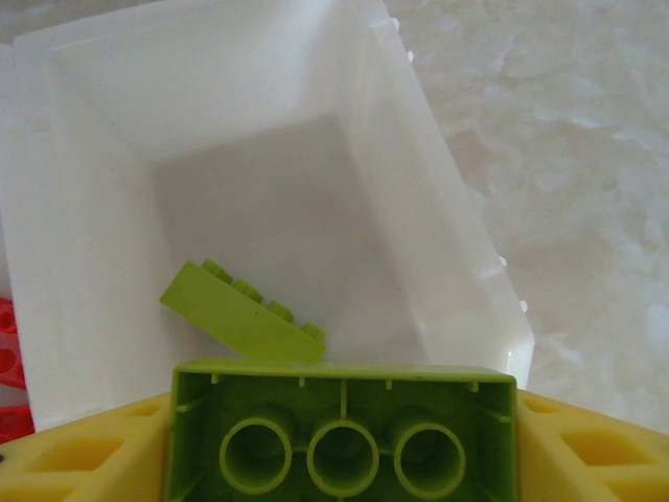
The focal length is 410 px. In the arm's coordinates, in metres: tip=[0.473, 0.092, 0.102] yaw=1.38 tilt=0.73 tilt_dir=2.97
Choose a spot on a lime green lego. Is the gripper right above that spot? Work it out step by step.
Lime green lego: pixel (342, 424)
Going straight down, the gripper lands at: (337, 410)
Gap right in the picture ≈ 0.001 m
Gap up in the picture ≈ 0.000 m
Picture right, in the arm's axes = (cos(yaw), sin(yaw)) = (cos(1.38), sin(1.38)) = (0.190, 0.982)
Picture up, in the arm's axes = (-sin(yaw), cos(yaw)) = (-0.982, 0.190)
Move = gap right · picture right + gap up · picture up = 0.001 · (0.190, 0.982) + 0.000 · (-0.982, 0.190) = (0.000, 0.001) m
Target = tip + move = (0.473, 0.092) + (0.000, 0.001) = (0.473, 0.093) m
Length of the move = √(0.000² + 0.001²) = 0.001 m
Lined up (within 0.02 m)? 0.001 < 0.02, so yes
